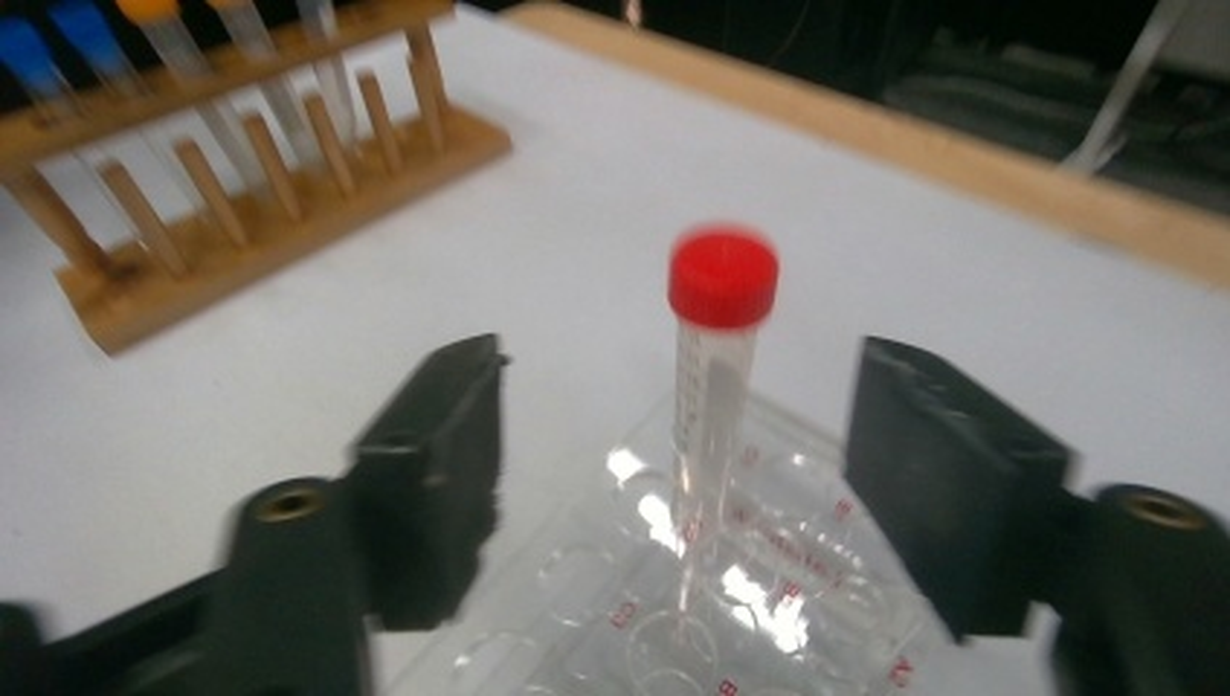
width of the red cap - 1.9 cm
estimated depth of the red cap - 11.8 cm
